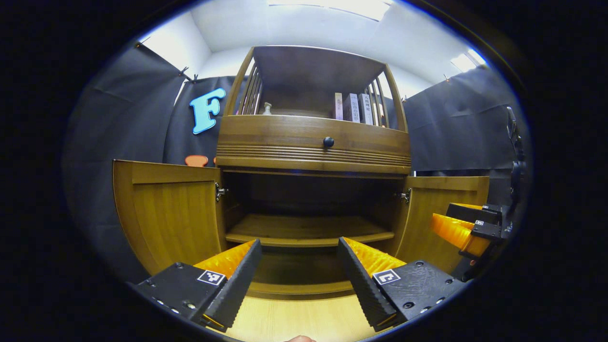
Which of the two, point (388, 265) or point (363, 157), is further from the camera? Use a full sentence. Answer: Between point (363, 157) and point (388, 265), the one that lies farther from the camera is point (363, 157).
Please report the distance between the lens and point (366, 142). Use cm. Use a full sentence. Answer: Point (366, 142) is at a depth of 37.3 centimeters.
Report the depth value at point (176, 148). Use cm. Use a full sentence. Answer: The estimated depth of point (176, 148) from the camera is 67.3 centimeters.
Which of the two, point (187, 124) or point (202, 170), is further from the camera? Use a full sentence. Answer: In this photo, of point (187, 124) and point (202, 170), the more distant one is point (187, 124).
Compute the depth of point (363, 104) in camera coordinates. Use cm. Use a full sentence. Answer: Point (363, 104) sits 63.0 centimeters from the camera.
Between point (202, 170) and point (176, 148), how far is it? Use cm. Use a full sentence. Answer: The 3D distance between point (176, 148) and point (202, 170) comes to 70.3 centimeters.
